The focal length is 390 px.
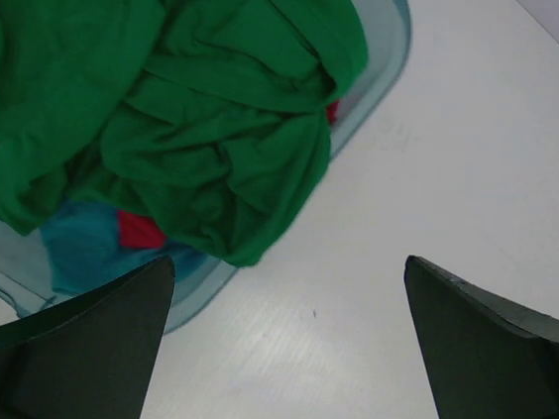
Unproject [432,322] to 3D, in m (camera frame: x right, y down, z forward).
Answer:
(0.047, 0.035, 0.118)

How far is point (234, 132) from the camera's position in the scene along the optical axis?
0.26 meters

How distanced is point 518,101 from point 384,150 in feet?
0.59

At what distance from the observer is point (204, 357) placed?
0.33 m

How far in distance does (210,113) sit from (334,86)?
8.8 cm

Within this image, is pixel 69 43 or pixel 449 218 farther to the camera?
pixel 449 218

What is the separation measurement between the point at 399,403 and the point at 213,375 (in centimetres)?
18.3

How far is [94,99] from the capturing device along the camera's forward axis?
22.7 cm

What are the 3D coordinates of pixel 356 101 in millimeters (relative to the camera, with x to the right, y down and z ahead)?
(60, -84, 306)

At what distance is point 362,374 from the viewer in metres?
0.36

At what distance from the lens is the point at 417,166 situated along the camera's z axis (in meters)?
0.39

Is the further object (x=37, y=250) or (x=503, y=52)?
(x=503, y=52)

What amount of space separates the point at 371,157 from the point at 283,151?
0.484 ft

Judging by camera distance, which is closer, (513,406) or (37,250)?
(513,406)

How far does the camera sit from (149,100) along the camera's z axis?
0.784 ft

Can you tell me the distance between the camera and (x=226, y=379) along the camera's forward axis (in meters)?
0.33

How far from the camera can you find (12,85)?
0.23 metres

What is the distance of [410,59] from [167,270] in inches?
14.00

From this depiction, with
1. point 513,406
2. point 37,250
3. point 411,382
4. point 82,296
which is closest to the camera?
point 513,406

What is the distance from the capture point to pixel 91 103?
0.23 m

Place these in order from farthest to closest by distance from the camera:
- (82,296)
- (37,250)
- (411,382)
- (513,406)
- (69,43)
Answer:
(411,382), (37,250), (69,43), (82,296), (513,406)

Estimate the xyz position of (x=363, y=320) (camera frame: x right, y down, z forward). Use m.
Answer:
(0.079, 0.106, 0.363)

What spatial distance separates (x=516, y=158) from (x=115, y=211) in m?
0.41
